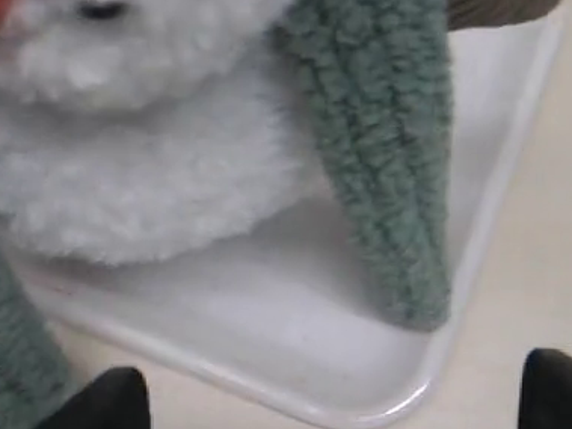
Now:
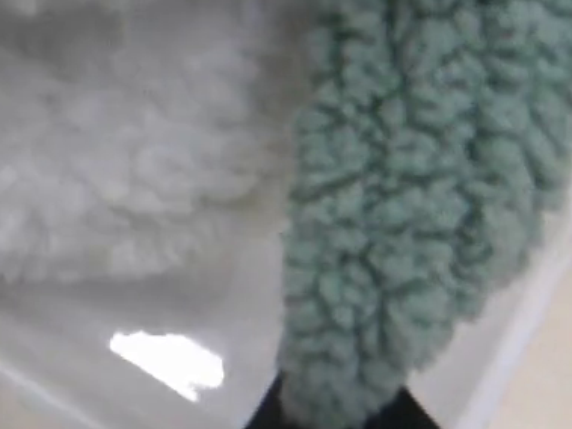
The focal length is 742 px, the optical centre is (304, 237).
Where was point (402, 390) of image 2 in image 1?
on the gripper
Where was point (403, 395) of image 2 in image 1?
on the gripper
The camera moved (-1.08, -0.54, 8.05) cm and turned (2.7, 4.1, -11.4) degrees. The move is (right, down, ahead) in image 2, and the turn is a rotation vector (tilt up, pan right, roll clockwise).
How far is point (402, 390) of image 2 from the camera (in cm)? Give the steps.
Match in image 1: it moves with the camera, so can't triangulate
Depth ≈ 9.9 cm
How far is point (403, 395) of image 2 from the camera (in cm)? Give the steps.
Match in image 1: it moves with the camera, so can't triangulate
Depth ≈ 9.9 cm
